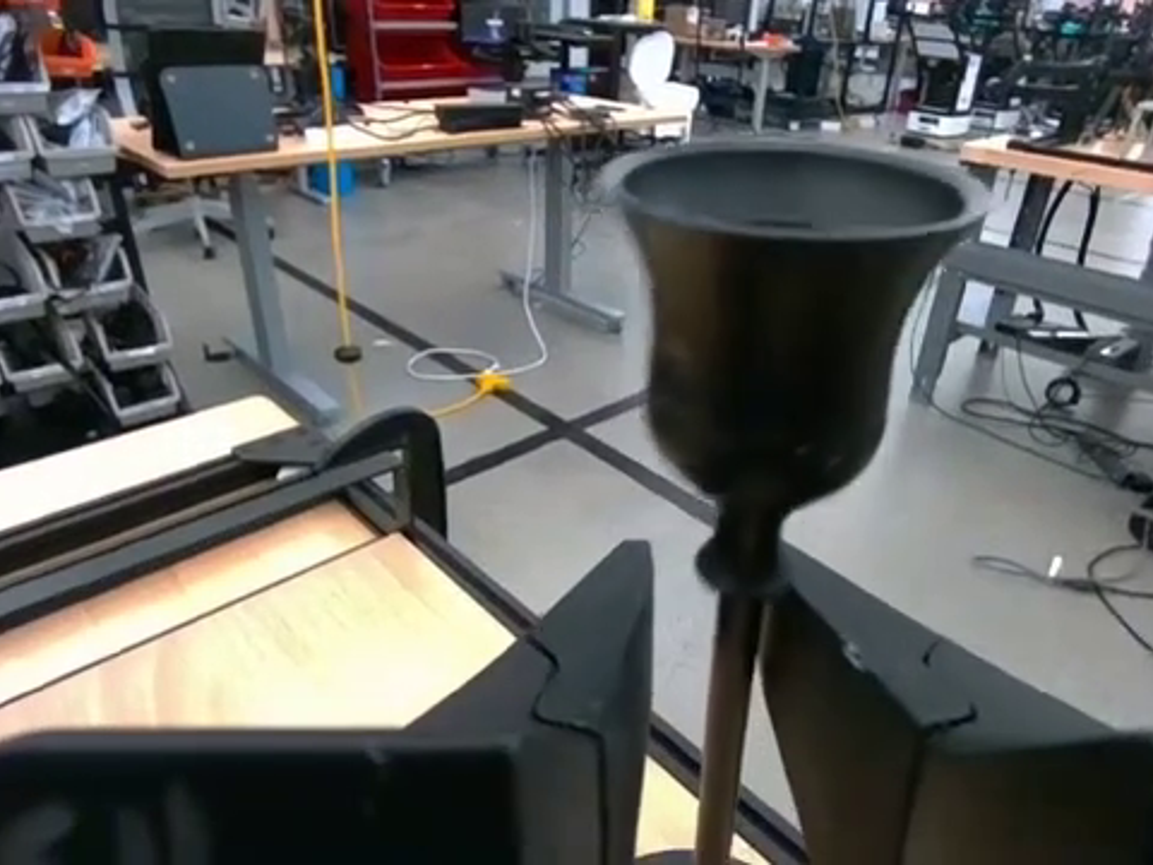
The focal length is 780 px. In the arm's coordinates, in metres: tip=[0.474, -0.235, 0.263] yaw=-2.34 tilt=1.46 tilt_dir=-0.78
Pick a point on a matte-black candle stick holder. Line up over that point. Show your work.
Matte-black candle stick holder: pixel (777, 315)
Where the gripper would land: (697, 571)
Gap right in the picture: about 0.002 m
Gap up in the picture: about -0.023 m (measured parallel to the ground, though from here the point appears above the landing spot)
Picture right, in the arm's axes = (cos(yaw), sin(yaw)) = (cos(-2.34), sin(-2.34)) = (-0.696, -0.718)
Picture up, in the arm's axes = (-sin(yaw), cos(yaw)) = (0.718, -0.696)
Move = gap right * picture right + gap up * picture up = 0.002 * (-0.696, -0.718) + (-0.023) * (0.718, -0.696) = (-0.018, 0.015) m
New position = tip + move = (0.474, -0.235) + (-0.018, 0.015) = (0.456, -0.220) m
Distance to move = sqrt((-0.018)^2 + 0.015^2) = 0.023 m
Lined up before moving (within 0.02 m)? 0.023 >= 0.02, so no
